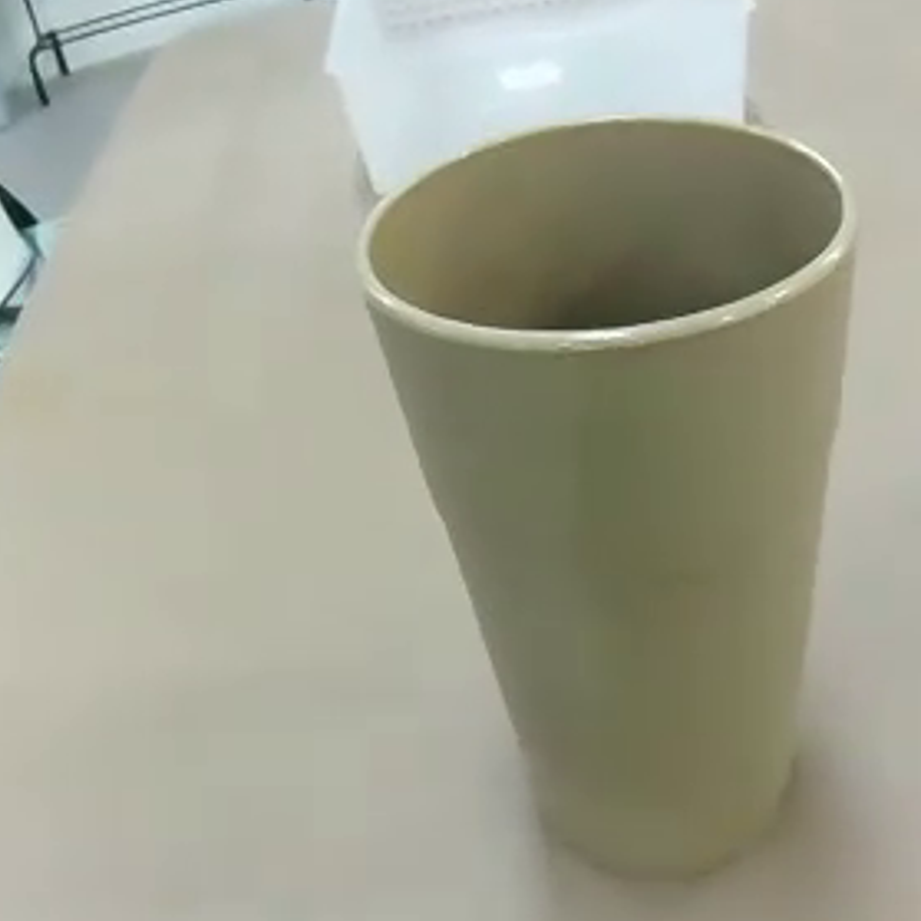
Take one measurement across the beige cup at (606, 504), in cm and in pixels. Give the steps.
Physical size ≈ 7.4 cm
Opposite edges: (458, 554), (833, 429)
Size in pixels = √((833 - 458)² + (554 - 429)²) = 395 px
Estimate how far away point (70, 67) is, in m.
3.706
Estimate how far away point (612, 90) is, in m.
0.592
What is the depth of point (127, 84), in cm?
349.4
